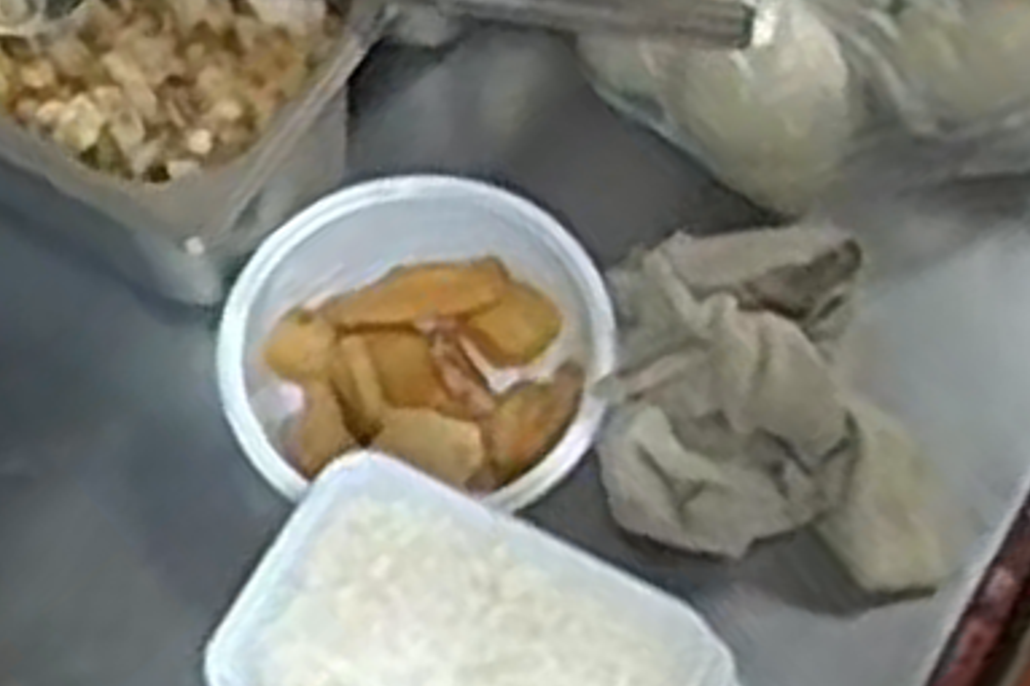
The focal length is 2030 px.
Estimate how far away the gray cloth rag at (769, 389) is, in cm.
89.3
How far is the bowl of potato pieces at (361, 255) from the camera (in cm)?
92.2
